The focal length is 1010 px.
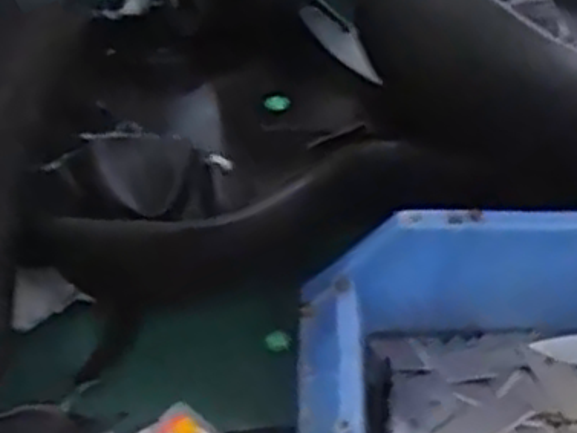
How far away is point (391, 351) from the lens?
1.398 ft

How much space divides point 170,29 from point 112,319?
0.462 ft

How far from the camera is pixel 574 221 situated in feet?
1.234

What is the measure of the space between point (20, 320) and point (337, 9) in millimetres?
201

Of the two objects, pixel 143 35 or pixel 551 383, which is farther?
pixel 143 35

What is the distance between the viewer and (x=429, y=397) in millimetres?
402

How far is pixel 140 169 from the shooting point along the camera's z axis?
40.7 cm

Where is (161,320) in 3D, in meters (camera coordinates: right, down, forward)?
(-0.055, 0.045, 0.439)

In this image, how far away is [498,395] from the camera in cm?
40.6

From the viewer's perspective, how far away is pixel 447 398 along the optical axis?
1.322ft

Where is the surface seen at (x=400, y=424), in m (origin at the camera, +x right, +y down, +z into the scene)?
(0.044, 0.082, 0.394)

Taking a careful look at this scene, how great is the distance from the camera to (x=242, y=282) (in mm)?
444

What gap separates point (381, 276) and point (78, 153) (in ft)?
0.424

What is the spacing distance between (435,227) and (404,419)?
0.258 feet

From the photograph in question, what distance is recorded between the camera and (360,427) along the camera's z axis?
364mm

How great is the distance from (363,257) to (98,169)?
0.360 feet

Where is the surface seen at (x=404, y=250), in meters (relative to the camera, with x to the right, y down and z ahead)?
(0.045, 0.013, 0.389)

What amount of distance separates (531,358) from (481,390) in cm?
2.7

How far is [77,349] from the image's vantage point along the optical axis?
432 millimetres
